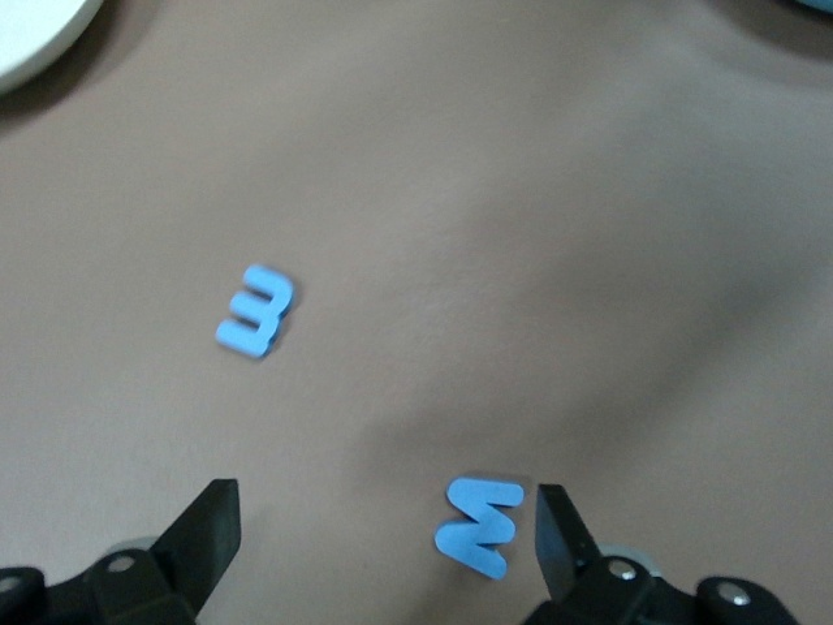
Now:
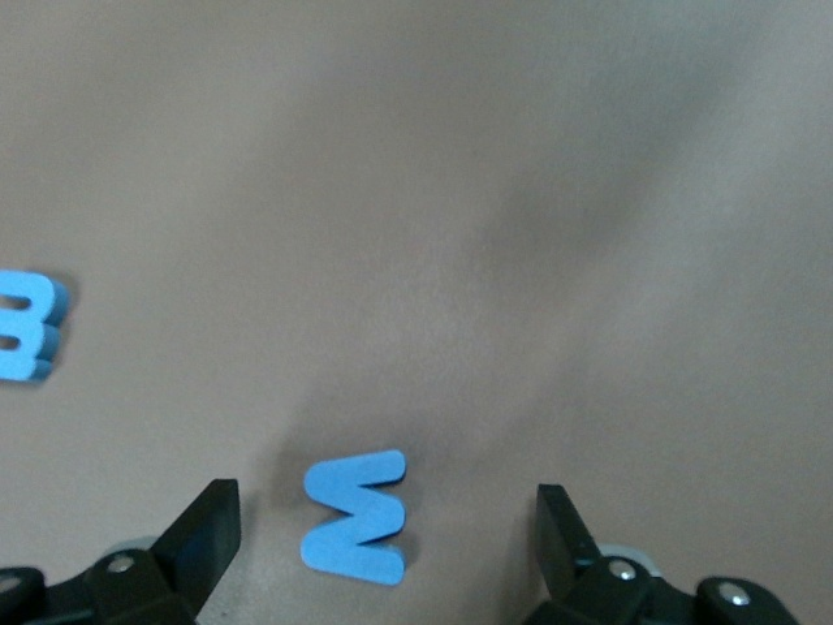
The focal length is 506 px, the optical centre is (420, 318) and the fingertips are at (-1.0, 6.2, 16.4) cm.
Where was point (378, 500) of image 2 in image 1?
[499, 517]
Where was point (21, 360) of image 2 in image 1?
[260, 339]
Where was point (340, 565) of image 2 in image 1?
[462, 555]
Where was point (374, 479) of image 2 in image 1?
[499, 502]
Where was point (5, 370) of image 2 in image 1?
[249, 344]
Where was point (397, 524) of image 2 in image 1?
[508, 538]
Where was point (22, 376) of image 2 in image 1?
[259, 352]
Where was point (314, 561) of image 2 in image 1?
[443, 547]
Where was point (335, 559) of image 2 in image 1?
[459, 550]
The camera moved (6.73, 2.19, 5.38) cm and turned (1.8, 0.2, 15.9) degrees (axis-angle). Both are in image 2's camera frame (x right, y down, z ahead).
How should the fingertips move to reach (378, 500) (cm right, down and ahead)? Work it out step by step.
In image 1: (499, 517)
Lens distortion: small
Without the rotation = (499, 517) rotated by (-1.8, -0.2, -15.9) degrees = (552, 506)
Disparity in x = 552 - 378 = 174 px
Pixels from centre = 552 - 420 = 132 px
Depth = (focal length · move right - pixels from centre · move ahead) / disparity = (506 · 6.73 - 132 · 5.38) / 174 = (3405.38 - 710.16) / 174 = 2695.22 / 174 = 15.5 cm
Right of the camera = (x - centre x) · depth / focal length = (378 - 420) · 15.5 / 506 = -1.3 cm
Down from the camera = (y - centre y) · depth / focal length = (500 - 318) · 15.5 / 506 = 5.6 cm
Offset = (right, down, depth) - fingertips = (-1.3, 5.6, 15.5) - (-1.0, 6.2, 16.4) = (-0.3, -0.6, -0.9) cm
Is that point where the fingertips would close? yes
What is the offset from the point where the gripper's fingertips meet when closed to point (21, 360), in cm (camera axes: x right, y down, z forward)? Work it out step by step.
In image 1: (260, 339)
Lens distortion: small
Without the rotation = (260, 339) rotated by (-1.8, -0.2, -15.9) degrees = (272, 398)
Disparity in x = 272 - 21 = 251 px
Pixels from centre = 272 - 420 = -148 px
Depth = (focal length · move right - pixels from centre · move ahead) / disparity = (506 · 6.73 - (-148) · 5.38) / 251 = (3405.38 - (-796.24)) / 251 = 4201.62 / 251 = 16.7 cm
Right of the camera ≈ -13.3 cm
Down from the camera ≈ 1.4 cm
Offset = (right, down, depth) - fingertips = (-13.3, 1.4, 16.7) - (-1.0, 6.2, 16.4) = (-12.3, -4.8, 0.3) cm
Is that point where the fingertips would close? no
